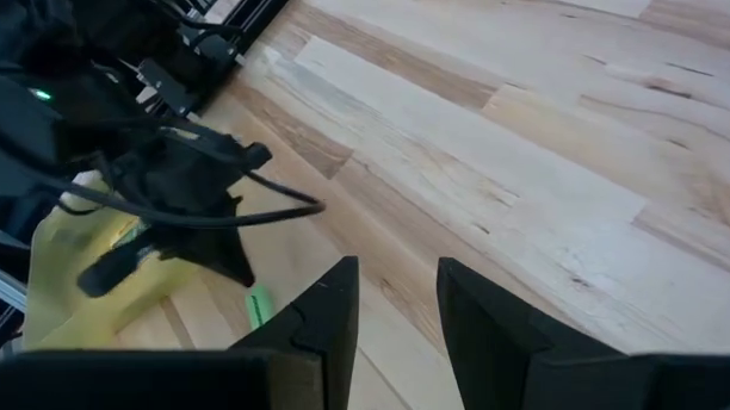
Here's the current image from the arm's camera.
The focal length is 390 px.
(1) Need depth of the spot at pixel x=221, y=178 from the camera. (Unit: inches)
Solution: The spot at pixel x=221, y=178 sits about 10.9 in away.
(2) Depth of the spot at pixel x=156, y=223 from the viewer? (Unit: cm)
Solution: Close to 29.0 cm.
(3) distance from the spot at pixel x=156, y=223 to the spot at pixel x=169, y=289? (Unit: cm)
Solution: I get 18.4 cm.
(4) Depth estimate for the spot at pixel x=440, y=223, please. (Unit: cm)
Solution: 32.6 cm, roughly.
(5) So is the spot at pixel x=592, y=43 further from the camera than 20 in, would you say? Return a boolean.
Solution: False
